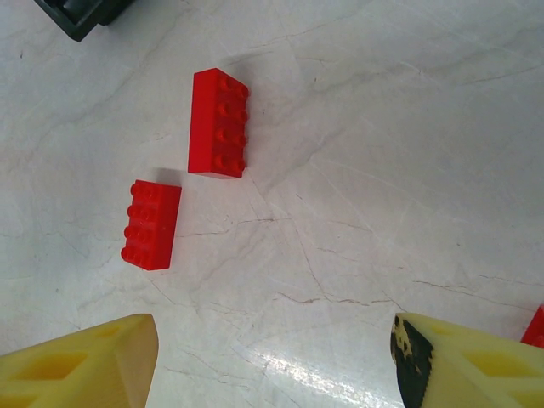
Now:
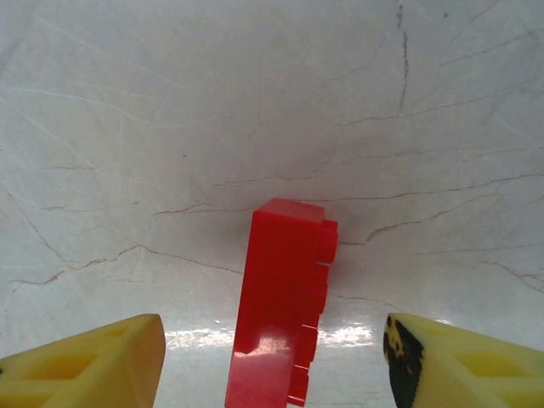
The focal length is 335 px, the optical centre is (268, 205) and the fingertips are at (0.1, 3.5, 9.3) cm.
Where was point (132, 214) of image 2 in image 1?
[394, 275]
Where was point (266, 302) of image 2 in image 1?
out of view
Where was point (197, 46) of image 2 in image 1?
[497, 163]
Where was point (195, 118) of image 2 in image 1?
[478, 218]
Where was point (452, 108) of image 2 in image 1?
out of view
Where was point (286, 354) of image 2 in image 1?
out of view
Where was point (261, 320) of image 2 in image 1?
out of view
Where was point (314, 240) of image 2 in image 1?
out of view
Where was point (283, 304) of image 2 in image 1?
out of view
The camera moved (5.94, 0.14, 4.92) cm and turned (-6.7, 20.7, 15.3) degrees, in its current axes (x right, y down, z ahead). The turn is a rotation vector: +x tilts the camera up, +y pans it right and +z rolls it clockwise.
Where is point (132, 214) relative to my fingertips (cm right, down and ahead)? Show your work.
In image 1: (394, 275)
Lens distortion: small
Without the rotation = (394, 275) rotated by (6.7, -20.7, -15.3) degrees = (276, 214)
Disparity in x = 276 - 132 = 144 px
Pixels from centre = 276 - 268 = 8 px
Depth = (focal length × move right - pixels from centre × move ahead) / disparity = (335 × 5.94 - 8 × 4.92) / 144 = (1989.9 - 39.36) / 144 = 1950.54 / 144 = 13.5 cm
Right of the camera = (x - centre x) × depth / focal length = (132 - 268) × 13.5 / 335 = -5.5 cm
Down from the camera = (y - centre y) × depth / focal length = (214 - 205) × 13.5 / 335 = 0.4 cm
Offset = (right, down, depth) - fingertips = (-5.5, 0.4, 13.5) - (0.1, 3.5, 9.3) = (-5.6, -3.1, 4.2) cm
If I closed now, would that point be between the fingertips? no
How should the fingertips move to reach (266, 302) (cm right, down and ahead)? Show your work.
In image 1: out of view, so can't triangulate
Estimated depth ≈ 9.5 cm
Right of the camera = (x - centre x) × depth / focal length = (266 - 268) × 9.5 / 335 = -0.1 cm
Down from the camera = (y - centre y) × depth / focal length = (302 - 205) × 9.5 / 335 = 2.8 cm
Offset = (right, down, depth) - fingertips = (-0.1, 2.8, 9.5) - (0.1, 3.5, 9.3) = (-0.2, -0.7, 0.2) cm
If I closed now, would that point be between the fingertips? maybe
